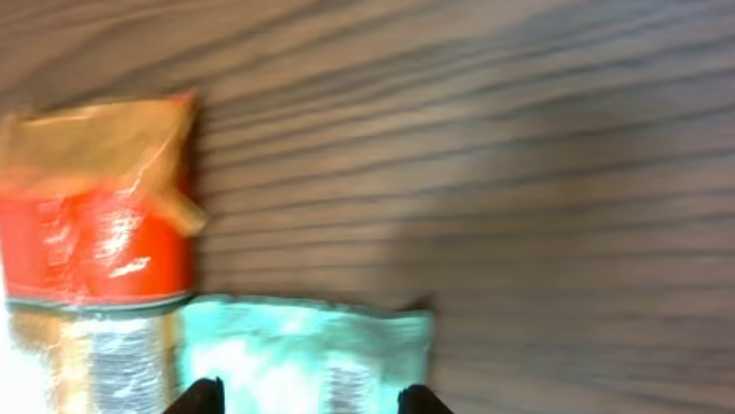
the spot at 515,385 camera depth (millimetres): 160
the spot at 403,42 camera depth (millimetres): 156
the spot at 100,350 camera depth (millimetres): 172
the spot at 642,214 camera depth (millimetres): 143
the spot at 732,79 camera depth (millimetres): 134
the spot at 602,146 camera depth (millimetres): 144
